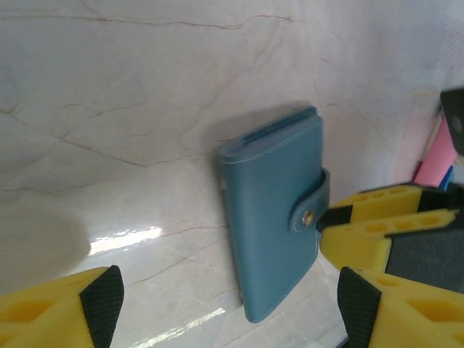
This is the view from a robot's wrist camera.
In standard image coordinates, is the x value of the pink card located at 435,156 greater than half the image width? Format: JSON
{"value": "yes"}

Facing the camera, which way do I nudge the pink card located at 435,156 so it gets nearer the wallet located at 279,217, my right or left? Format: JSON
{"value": "right"}

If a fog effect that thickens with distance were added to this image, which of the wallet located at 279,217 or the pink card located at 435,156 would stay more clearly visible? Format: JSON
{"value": "the wallet"}

